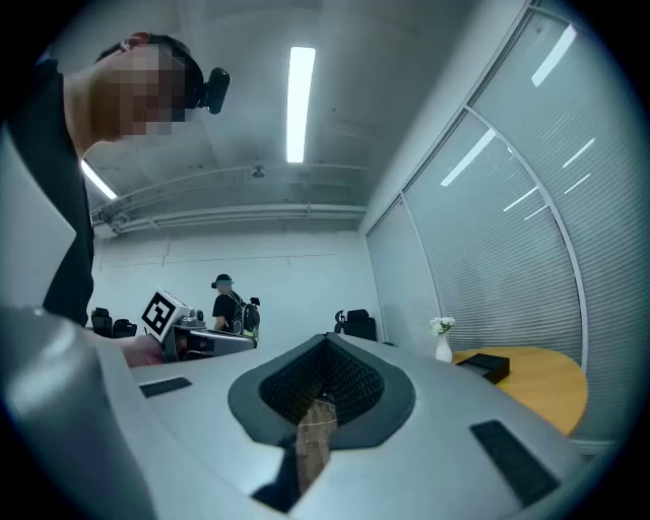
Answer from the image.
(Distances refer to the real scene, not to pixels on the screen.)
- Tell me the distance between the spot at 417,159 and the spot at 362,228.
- approx 1.52 meters
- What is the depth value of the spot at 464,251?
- Estimated at 0.95 meters.
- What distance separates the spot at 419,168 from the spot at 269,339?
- They're about 2.83 meters apart.
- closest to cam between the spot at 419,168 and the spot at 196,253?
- The nearer one is the spot at 419,168.
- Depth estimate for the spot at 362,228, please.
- 2.69 meters or so.
